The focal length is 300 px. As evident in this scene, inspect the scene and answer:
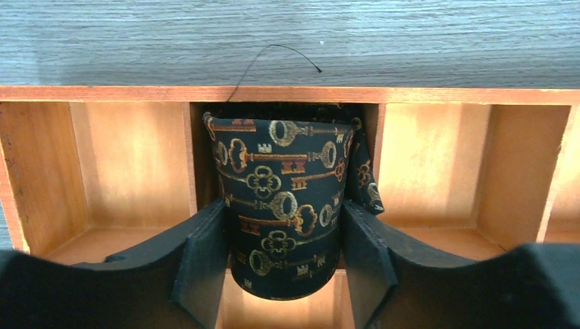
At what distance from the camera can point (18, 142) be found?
13.7cm

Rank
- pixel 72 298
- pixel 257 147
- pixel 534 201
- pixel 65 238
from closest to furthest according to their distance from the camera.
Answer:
pixel 72 298
pixel 257 147
pixel 534 201
pixel 65 238

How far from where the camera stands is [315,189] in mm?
109

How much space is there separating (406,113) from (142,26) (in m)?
0.156

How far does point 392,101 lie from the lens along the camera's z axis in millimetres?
124

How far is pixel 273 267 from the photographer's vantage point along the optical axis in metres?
0.115

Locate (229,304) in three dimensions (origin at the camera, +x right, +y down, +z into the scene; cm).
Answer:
(-4.2, 9.6, 20.3)

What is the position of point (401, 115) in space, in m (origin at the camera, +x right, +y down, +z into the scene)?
(0.064, -0.029, 0.171)

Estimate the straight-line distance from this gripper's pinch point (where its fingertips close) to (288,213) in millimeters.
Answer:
41

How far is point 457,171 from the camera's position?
0.590 feet

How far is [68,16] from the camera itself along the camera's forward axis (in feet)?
0.523

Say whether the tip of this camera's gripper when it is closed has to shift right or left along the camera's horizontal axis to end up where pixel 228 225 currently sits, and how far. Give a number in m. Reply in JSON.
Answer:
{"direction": "left", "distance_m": 0.023}

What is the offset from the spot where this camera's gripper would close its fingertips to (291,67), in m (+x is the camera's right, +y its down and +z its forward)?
(0.004, -0.073, 0.018)

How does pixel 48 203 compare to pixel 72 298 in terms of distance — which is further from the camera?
pixel 48 203

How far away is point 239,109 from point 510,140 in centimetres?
14.5

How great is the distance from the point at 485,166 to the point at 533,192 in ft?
0.117

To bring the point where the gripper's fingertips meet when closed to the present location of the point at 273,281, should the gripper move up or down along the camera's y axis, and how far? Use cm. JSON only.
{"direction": "down", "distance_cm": 2.8}

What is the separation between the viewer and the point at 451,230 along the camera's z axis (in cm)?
18.5

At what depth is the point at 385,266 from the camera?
76 mm

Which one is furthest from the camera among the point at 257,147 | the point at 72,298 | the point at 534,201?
the point at 534,201

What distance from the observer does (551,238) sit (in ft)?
0.583

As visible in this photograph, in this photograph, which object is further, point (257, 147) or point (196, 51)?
point (196, 51)

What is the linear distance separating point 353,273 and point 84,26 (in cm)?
18.7

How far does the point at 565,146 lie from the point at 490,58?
6.4 cm

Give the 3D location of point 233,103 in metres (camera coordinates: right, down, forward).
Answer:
(-0.025, -0.027, 0.130)

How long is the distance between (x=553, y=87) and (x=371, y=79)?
10.7 cm

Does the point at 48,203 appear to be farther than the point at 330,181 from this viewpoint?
Yes
